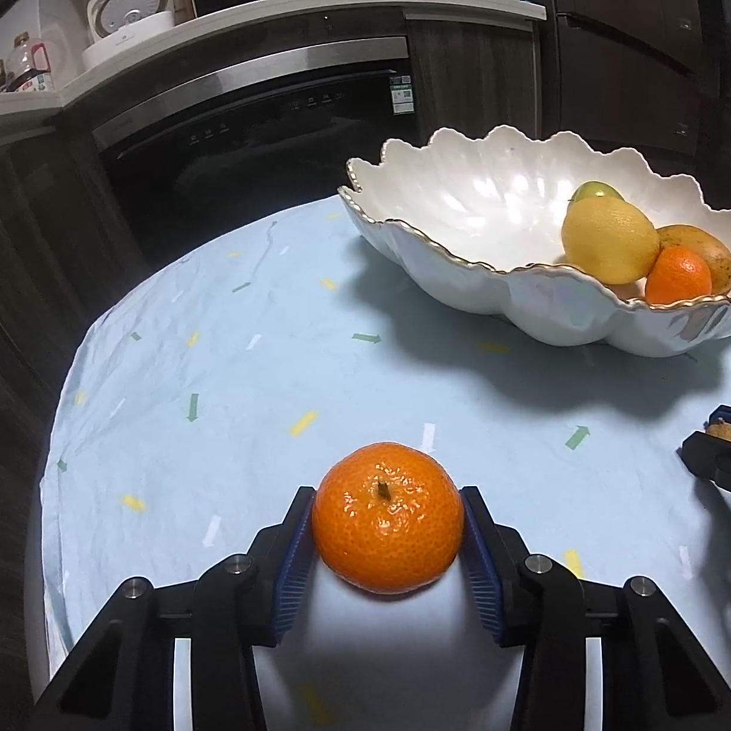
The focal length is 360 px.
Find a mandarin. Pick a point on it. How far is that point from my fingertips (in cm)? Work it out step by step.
Where the fingertips would meet: at (386, 496), depth ≈ 13.1 cm
Mandarin: at (386, 509), depth ≈ 9.2 cm
Forward = object depth - fingertip depth = 9.2 - 13.1 = -3.9 cm
Right of the fingertips ≈ 0.0 cm
Down from the fingertips ≈ -0.7 cm
Straight-line distance = √(forward² + right² + down²) = √((-3.9)² + 0.0² + (-0.7)²) = 4.0 cm
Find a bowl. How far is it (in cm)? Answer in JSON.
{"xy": [468, 215], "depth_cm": 26.0}
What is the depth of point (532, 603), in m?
0.07
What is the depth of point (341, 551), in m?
0.09
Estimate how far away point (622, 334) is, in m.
0.12
